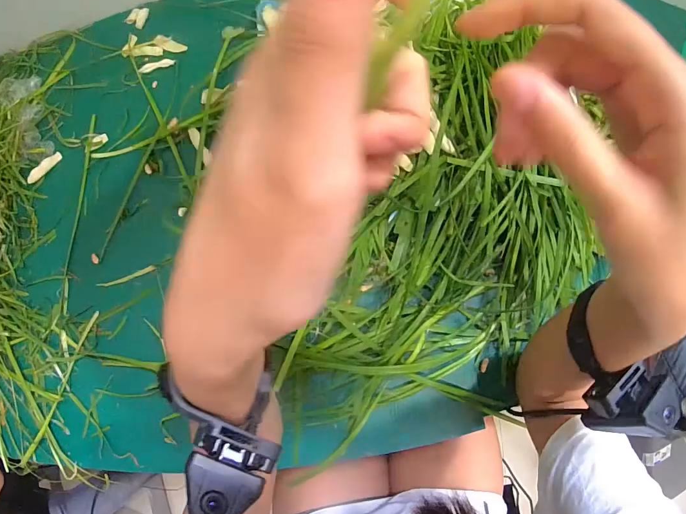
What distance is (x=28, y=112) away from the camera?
0.378m

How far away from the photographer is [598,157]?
0.302 feet

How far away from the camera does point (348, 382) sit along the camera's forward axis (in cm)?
35.1

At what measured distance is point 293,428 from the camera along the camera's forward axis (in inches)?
13.36

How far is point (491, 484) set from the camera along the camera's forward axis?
0.478 meters

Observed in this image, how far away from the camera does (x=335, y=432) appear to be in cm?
35.5

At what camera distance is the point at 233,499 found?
133 millimetres

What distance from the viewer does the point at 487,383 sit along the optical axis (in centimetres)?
34.9

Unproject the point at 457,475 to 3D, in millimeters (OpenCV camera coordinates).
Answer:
(159, 301, 468)

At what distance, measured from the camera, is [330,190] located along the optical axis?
81 mm

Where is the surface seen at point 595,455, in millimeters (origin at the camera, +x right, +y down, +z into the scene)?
(177, 140, 209)
